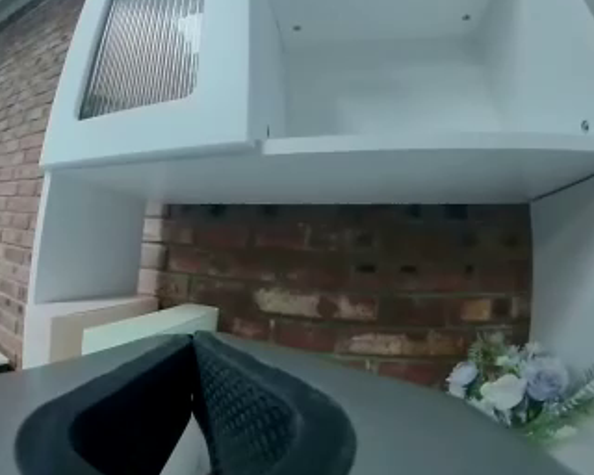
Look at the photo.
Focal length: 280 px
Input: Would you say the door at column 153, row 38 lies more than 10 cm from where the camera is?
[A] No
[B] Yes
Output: B
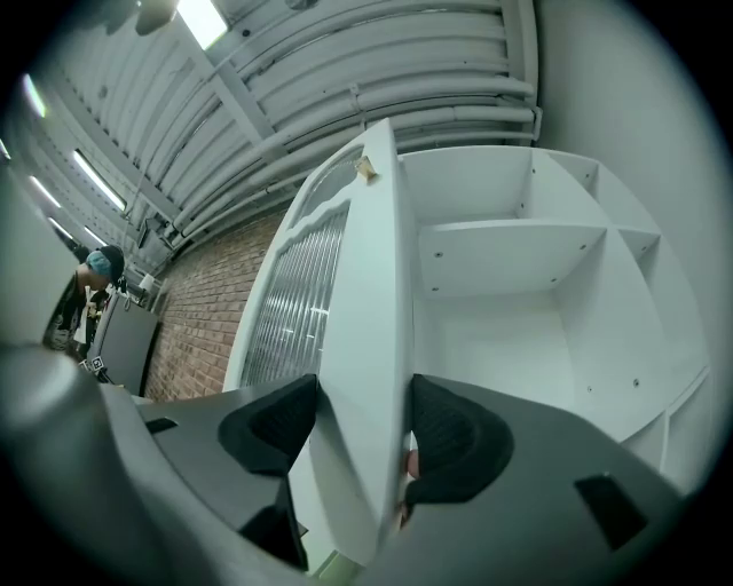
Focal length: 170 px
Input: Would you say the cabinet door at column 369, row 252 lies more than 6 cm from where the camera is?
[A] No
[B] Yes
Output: B
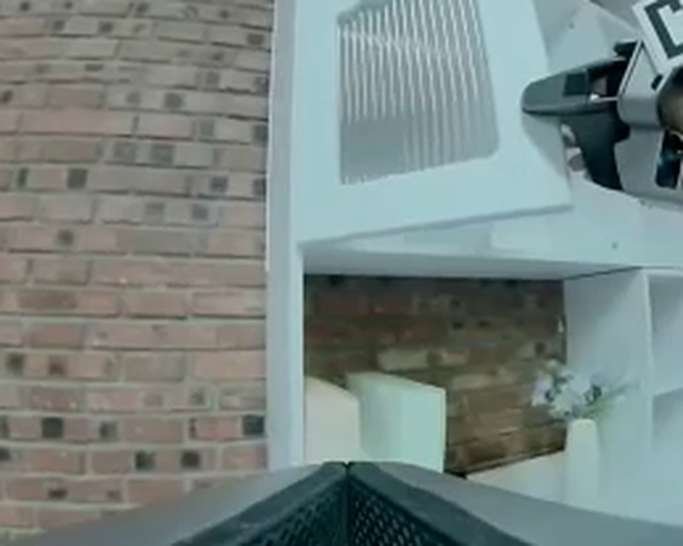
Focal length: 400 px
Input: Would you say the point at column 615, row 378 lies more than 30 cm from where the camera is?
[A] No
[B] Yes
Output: B
